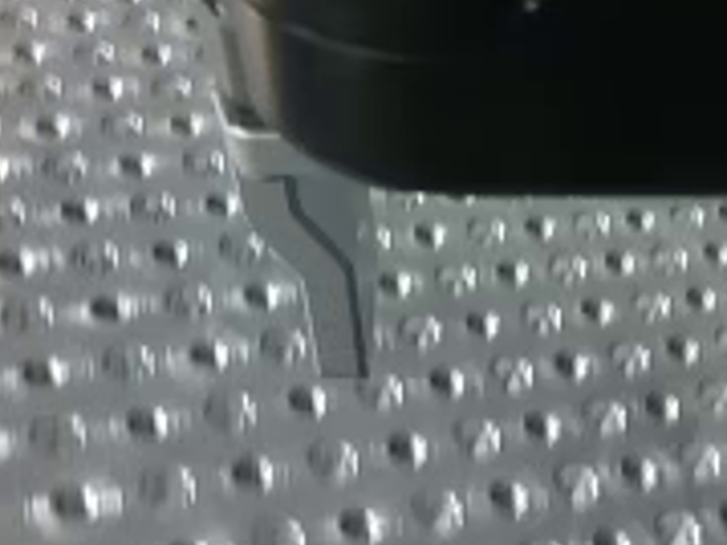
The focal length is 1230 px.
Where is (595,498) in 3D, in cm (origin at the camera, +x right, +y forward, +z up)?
(4.2, 22.0, -4.1)

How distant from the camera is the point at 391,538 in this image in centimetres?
20.4

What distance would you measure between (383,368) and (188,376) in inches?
1.43

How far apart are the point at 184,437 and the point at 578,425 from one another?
2.92 inches

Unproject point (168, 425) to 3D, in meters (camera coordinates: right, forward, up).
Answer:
(-0.033, 0.214, -0.026)

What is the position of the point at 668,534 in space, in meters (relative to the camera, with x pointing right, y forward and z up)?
(0.054, 0.216, -0.047)

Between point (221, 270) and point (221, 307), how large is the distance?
11mm

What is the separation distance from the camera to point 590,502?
0.219 m

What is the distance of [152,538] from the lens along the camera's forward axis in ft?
0.641

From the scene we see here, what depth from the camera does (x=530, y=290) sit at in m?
0.261

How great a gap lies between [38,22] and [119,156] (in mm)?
54

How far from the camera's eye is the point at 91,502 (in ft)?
0.652

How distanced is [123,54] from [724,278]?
0.150m

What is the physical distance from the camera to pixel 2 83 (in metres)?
0.279

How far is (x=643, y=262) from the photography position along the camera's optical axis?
278 mm

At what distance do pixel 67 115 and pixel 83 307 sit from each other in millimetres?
60

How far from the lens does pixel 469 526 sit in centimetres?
20.9

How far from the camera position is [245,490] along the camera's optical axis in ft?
0.676
